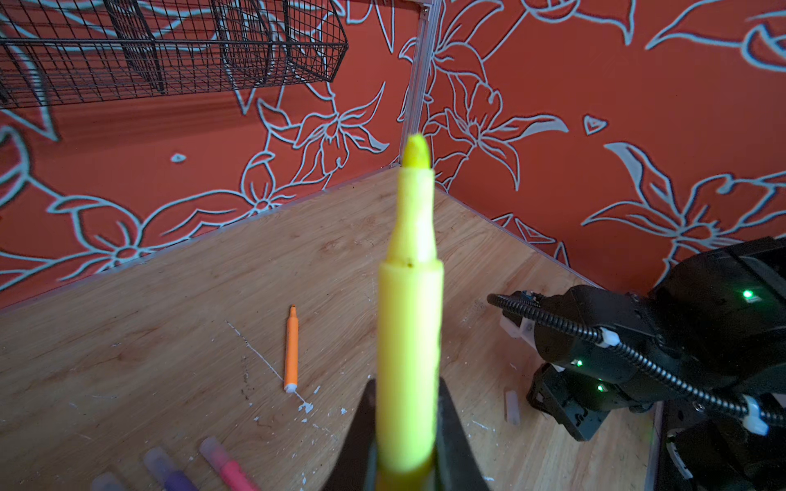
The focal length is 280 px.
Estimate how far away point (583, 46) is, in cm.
51.5
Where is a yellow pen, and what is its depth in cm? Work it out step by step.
Location: (409, 306)
Opposite edges: (377, 312), (442, 313)
Size in pixels = sqrt((442 - 377)**2 + (313 - 312)**2) = 65 px
True size ~ 1.4 cm
Distance from the camera = focal length * true size / size in pixels = 280 * 1.4 / 65 = 6.0 cm
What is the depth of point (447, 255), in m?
0.580
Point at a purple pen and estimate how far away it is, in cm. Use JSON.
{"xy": [168, 467], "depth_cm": 27.9}
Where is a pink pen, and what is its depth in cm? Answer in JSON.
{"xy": [225, 463], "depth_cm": 28.6}
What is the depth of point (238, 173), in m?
0.539
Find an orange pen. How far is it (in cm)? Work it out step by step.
Location: (292, 348)
Opposite edges: (290, 392), (292, 305)
Size in pixels = sqrt((292 - 290)**2 + (392 - 305)**2) = 87 px
True size ~ 11.7 cm
Distance from the camera = focal length * true size / size in pixels = 280 * 11.7 / 87 = 37.7 cm
